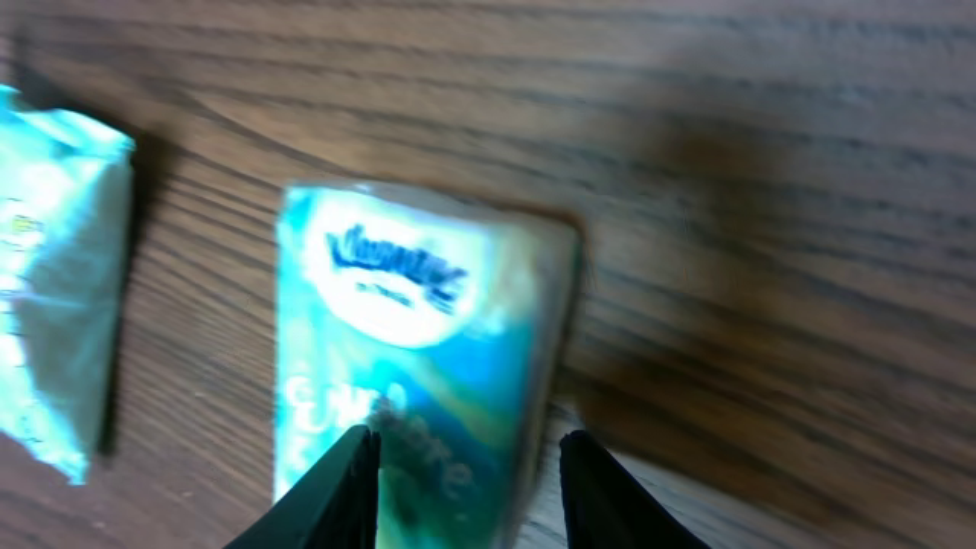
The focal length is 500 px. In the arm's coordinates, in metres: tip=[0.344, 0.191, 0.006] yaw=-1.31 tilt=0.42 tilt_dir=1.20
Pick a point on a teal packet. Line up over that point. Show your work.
Teal packet: at (66, 174)
Going straight down, the gripper lands at: (482, 453)
Offset right in the picture: about -0.103 m
Offset up in the picture: about 0.053 m
Picture right, in the arm's axes = (cos(yaw), sin(yaw)) = (cos(-1.31), sin(-1.31)) = (0.258, -0.966)
Picture up, in the arm's axes = (-sin(yaw), cos(yaw)) = (0.966, 0.258)
Move = offset right * picture right + offset up * picture up = -0.103 * (0.258, -0.966) + 0.053 * (0.966, 0.258) = (0.025, 0.113) m
New position = tip + move = (0.344, 0.191) + (0.025, 0.113) = (0.369, 0.304) m
Distance to move = sqrt(0.025^2 + 0.113^2) = 0.116 m
Already lined up (within 0.02 m)? 0.116 >= 0.02, so no
